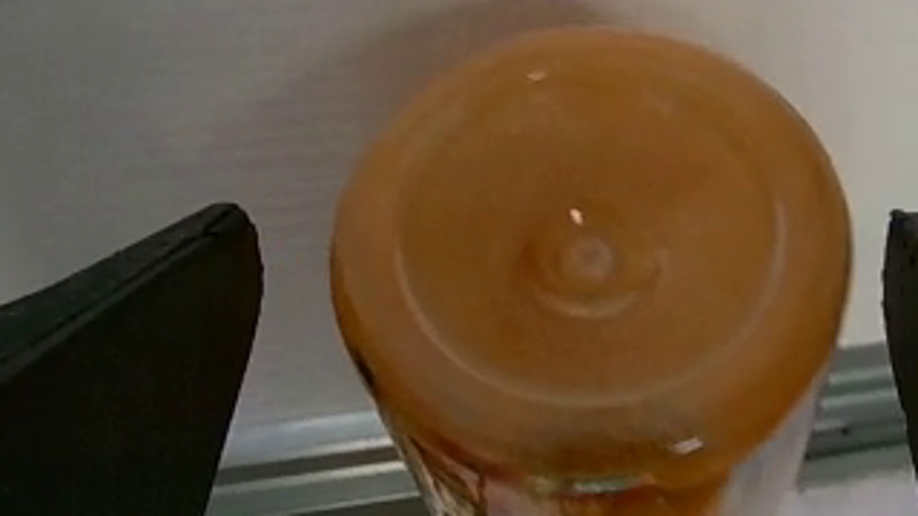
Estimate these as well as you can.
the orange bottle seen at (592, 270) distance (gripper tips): 1.4 centimetres
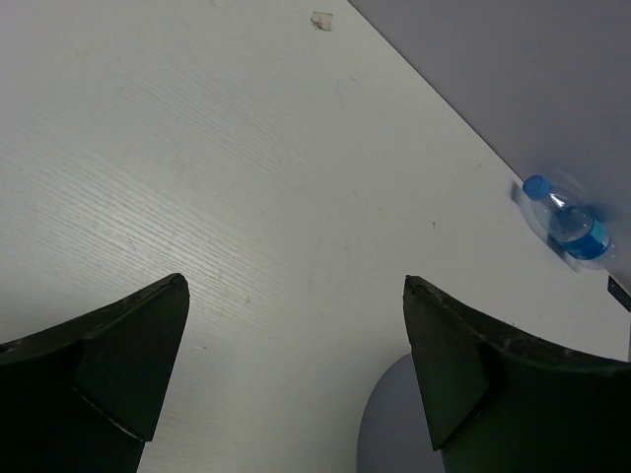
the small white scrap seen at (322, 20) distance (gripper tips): 36.5 centimetres
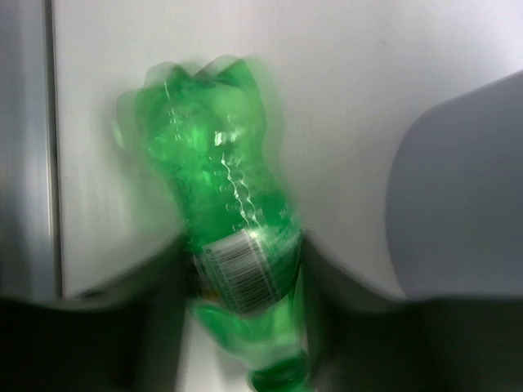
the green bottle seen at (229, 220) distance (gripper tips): 3.6 centimetres
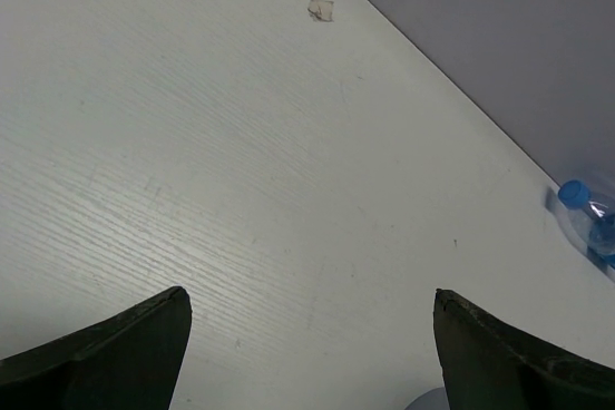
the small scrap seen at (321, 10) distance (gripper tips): 34.3 centimetres
